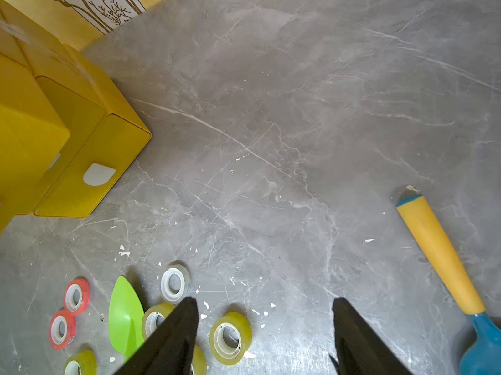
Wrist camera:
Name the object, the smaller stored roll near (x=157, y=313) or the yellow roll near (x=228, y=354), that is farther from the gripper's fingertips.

the smaller stored roll

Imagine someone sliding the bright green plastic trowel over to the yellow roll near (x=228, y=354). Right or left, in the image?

right

